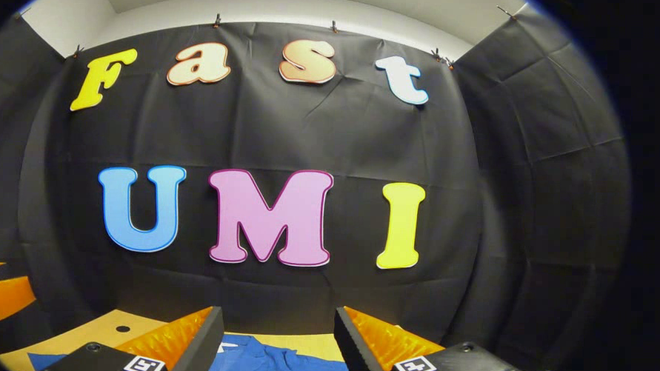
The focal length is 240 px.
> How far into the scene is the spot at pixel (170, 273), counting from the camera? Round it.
57 centimetres
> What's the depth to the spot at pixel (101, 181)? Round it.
50 centimetres
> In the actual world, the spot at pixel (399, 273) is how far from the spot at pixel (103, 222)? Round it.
104 centimetres
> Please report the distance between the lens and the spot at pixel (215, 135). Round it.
65 centimetres
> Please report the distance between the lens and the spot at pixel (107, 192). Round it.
51 centimetres
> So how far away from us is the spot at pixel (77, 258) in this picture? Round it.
44 centimetres
